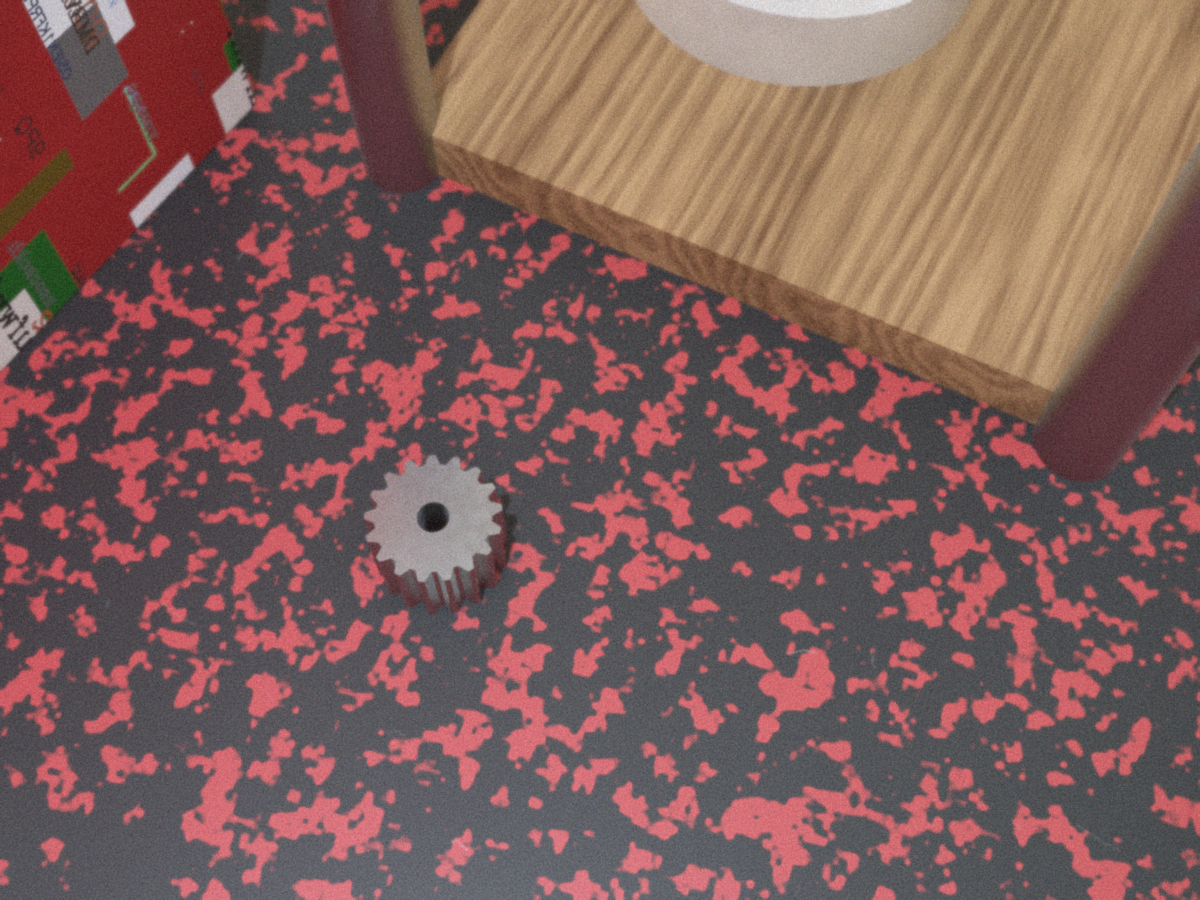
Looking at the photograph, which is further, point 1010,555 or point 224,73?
point 224,73

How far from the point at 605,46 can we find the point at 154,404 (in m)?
0.143

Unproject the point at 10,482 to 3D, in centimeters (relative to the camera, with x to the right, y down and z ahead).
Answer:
(-13.5, 0.7, 33.2)

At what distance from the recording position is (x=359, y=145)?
35.9cm

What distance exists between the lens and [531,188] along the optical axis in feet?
1.163

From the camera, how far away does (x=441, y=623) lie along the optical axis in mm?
316

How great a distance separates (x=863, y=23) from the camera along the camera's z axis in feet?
1.126

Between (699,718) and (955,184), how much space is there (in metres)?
0.143

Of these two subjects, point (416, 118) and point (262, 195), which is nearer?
point (416, 118)

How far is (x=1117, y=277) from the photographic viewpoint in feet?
1.104

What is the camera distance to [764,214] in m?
0.345

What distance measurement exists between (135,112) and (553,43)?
4.09 inches

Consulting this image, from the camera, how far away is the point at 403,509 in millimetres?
307

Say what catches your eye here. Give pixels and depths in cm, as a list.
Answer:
- gear (444, 553): 30.2 cm

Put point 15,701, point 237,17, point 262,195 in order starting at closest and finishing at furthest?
point 15,701 < point 262,195 < point 237,17

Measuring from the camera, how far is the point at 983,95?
14.18 inches

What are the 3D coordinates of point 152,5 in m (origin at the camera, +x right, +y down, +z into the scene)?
(-0.100, -0.100, 0.325)

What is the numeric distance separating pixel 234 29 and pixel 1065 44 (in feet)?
0.715
